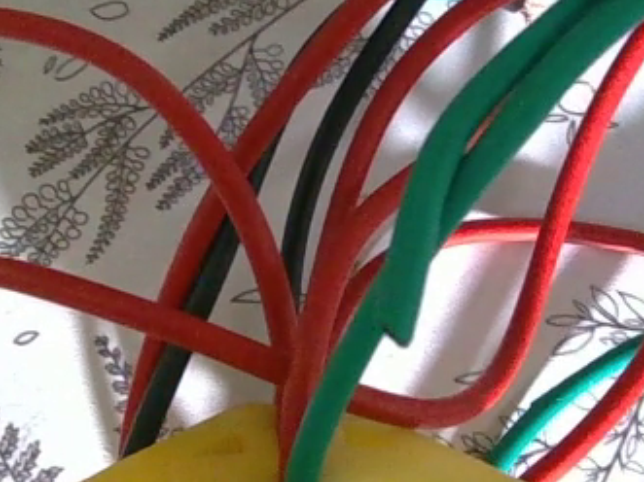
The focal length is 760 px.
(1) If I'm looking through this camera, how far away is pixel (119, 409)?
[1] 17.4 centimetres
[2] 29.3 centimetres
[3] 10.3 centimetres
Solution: 3
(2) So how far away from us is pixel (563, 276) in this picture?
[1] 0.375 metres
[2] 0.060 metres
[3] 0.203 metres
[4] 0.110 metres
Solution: 4
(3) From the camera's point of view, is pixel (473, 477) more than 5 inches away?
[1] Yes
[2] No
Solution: 2
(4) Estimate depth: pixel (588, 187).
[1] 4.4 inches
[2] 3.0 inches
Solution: 1
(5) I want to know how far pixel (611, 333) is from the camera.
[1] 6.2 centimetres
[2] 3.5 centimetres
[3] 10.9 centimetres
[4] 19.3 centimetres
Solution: 3
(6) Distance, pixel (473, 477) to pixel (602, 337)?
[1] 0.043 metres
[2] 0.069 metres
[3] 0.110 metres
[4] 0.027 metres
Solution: 1
